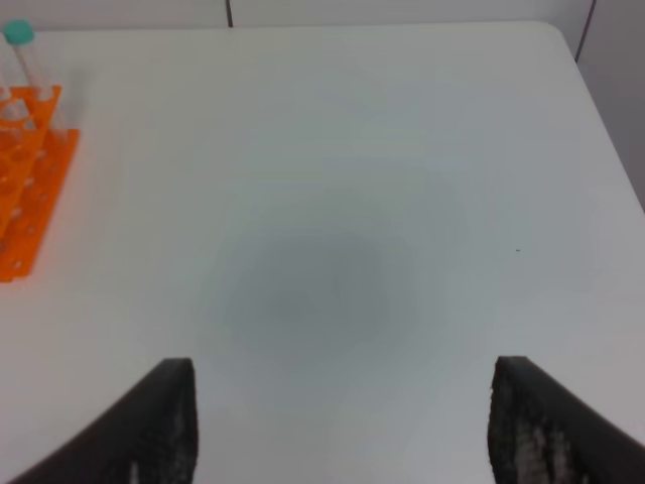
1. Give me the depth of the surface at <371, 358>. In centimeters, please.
It's 40.3 centimeters away.
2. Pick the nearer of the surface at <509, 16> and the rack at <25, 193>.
The rack at <25, 193>.
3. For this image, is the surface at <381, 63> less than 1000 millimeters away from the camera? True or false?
True.
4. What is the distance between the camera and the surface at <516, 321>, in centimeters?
It's about 42.1 centimeters away.
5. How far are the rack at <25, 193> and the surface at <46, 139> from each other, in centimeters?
About 5.7 centimeters, straight-line.
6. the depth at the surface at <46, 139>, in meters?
Looks like 0.512 meters.
